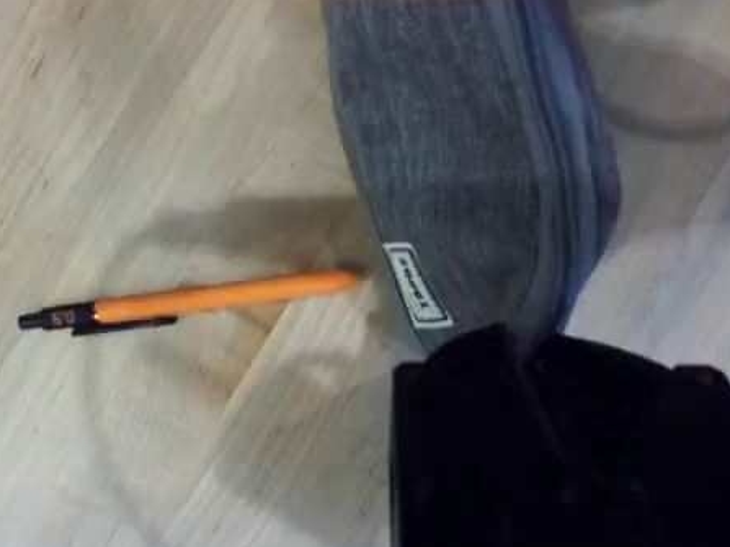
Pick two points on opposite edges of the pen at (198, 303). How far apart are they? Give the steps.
Actual size: about 14.5 cm
Endpoints: (20, 327), (357, 282)
Size in pixels = sqrt((357 - 20)^2 + (327 - 282)^2) = 340 px
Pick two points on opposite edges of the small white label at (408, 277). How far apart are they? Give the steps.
Actual size: about 3.8 cm
Endpoints: (390, 244), (435, 327)
Size in pixels = sqrt((435 - 390)^2 + (327 - 244)^2) = 94 px
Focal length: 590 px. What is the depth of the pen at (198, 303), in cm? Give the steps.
Distance = focal length * actual size / size in pixels = 590 * 14.5 / 340 = 25.2 cm
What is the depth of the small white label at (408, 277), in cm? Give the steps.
Distance = focal length * actual size / size in pixels = 590 * 3.8 / 94 = 23.9 cm
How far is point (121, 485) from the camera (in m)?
0.264
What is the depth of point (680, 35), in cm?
27.5
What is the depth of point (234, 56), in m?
0.263
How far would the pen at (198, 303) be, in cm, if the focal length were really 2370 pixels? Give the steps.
Distance = focal length * actual size / size in pixels = 2370 * 14.5 / 340 = 101.1 cm
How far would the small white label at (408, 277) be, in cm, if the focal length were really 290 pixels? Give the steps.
Distance = focal length * actual size / size in pixels = 290 * 3.8 / 94 = 11.7 cm
